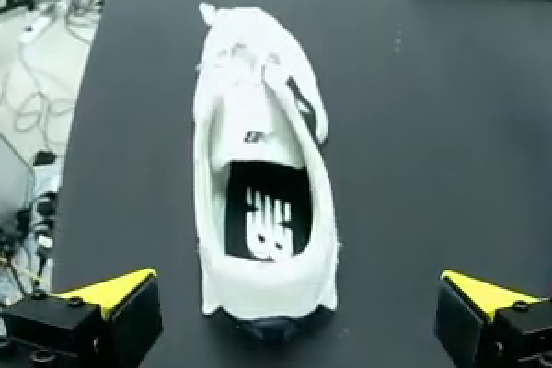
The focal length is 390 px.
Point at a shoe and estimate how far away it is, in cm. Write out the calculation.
Location: (267, 236)
Edges: (193, 166), (321, 156)
Apparent size = √((321 - 193)² + (166 - 156)²) = 128 px
True size ≈ 7.8 cm
Distance = focal length · true size / apparent size = 390 · 7.8 / 128 = 23.8 cm
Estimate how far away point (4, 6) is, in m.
1.525
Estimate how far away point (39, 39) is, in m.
1.491
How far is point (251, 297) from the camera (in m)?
0.187
